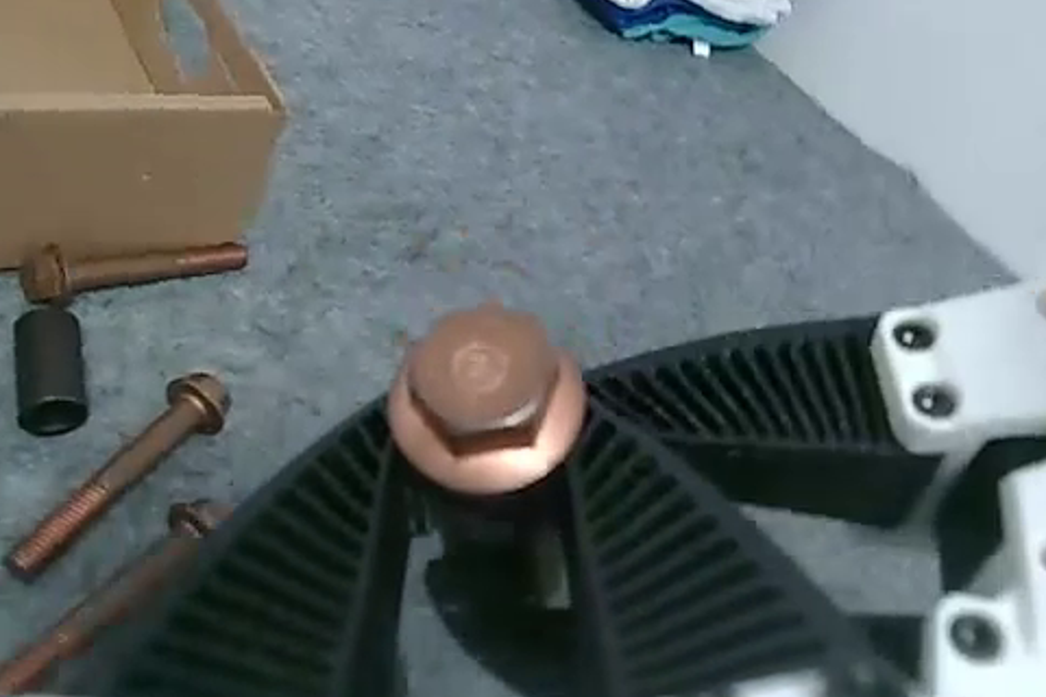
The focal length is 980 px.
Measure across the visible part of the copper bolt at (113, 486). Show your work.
True size: about 7.4 cm
Endpoints: (22, 578), (219, 381)
Apparent size = sqrt((219 - 22)^2 + (578 - 381)^2) = 279 px
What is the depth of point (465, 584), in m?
0.13
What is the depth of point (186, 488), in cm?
28.9
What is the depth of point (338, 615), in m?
0.09
